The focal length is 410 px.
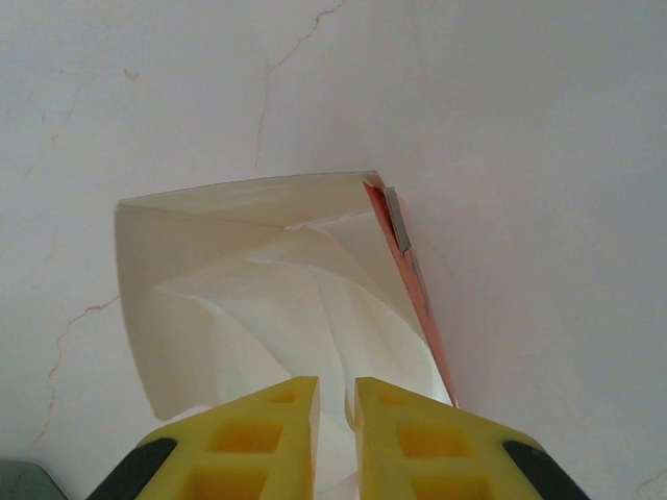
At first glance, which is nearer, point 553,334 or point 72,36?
point 553,334

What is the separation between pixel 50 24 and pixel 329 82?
0.154m

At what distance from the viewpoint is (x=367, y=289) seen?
192mm

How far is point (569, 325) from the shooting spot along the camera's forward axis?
0.193 metres

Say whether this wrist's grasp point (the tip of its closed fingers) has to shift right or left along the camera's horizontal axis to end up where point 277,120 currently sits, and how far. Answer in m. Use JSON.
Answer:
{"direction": "left", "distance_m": 0.028}

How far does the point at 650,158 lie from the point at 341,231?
0.150m

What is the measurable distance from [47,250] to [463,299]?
21.7 centimetres

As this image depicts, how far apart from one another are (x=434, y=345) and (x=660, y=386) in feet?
0.349

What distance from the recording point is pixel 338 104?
20.4 centimetres

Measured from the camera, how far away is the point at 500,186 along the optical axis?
0.197 metres

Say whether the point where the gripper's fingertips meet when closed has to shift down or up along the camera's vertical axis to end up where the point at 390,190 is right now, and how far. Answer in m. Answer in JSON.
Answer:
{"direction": "up", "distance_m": 0.063}

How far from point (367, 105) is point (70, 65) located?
16.0cm

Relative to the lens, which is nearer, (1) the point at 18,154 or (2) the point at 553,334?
(2) the point at 553,334

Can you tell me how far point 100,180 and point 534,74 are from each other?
0.738ft

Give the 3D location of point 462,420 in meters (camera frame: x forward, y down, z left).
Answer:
(0.070, 0.029, -0.022)

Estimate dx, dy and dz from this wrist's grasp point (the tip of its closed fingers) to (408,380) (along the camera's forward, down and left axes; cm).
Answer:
(9.0, 2.5, -3.3)

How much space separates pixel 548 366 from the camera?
0.193 meters

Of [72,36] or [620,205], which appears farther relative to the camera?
[72,36]

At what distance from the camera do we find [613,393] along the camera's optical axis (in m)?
0.191

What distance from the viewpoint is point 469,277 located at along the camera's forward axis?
0.197 m

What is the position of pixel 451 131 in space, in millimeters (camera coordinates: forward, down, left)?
(199, -58, -59)

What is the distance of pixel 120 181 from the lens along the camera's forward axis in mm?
213

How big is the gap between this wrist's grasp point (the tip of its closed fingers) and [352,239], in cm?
11.5

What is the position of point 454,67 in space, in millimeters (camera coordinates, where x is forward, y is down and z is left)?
(199, -89, -60)

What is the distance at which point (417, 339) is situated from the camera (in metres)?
0.191
